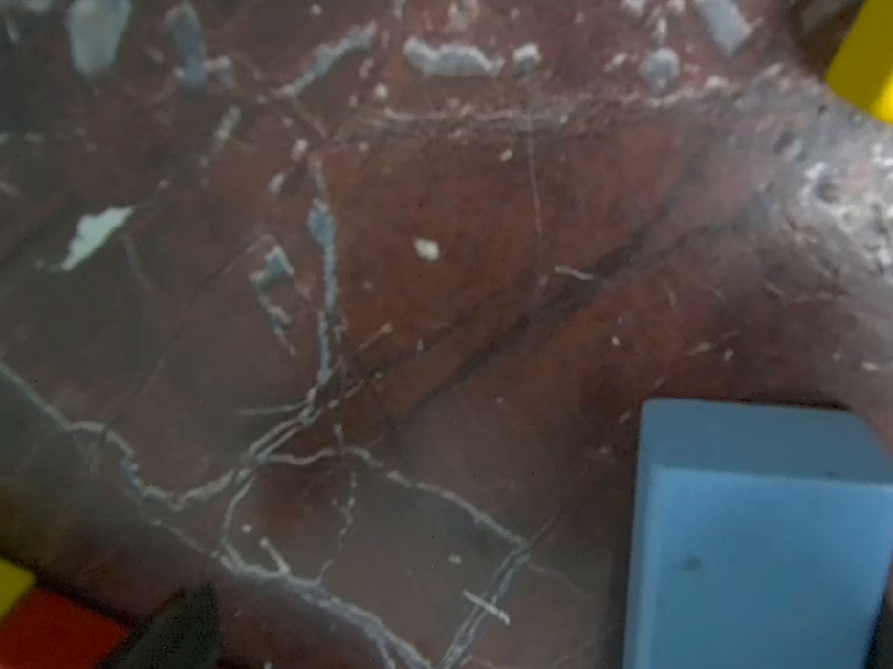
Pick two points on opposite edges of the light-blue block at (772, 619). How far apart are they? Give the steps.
Actual size ≈ 3.0 cm
Edges: (628, 610), (873, 626)
Size in pixels = √((873 - 628)² + (626 - 610)²) = 246 px
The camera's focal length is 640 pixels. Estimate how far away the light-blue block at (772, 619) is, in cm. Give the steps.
Depth = focal length · actual size / size in pixels = 640 · 3.0 / 246 = 7.8 cm
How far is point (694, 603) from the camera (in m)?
0.080
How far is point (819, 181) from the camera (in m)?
0.077
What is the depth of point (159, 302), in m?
0.092
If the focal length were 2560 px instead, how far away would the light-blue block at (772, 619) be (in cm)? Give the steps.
Depth = focal length · actual size / size in pixels = 2560 · 3.0 / 246 = 31.2 cm
